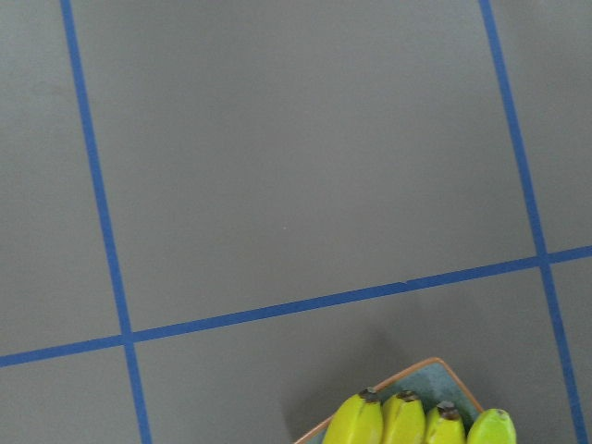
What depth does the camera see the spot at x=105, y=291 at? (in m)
0.411 m
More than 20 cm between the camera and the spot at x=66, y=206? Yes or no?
yes
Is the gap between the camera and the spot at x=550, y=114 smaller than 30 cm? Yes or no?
no
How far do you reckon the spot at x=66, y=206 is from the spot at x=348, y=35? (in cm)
31.9 cm
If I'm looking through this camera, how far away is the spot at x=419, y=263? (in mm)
410 mm
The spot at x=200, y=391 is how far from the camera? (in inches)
16.1 in
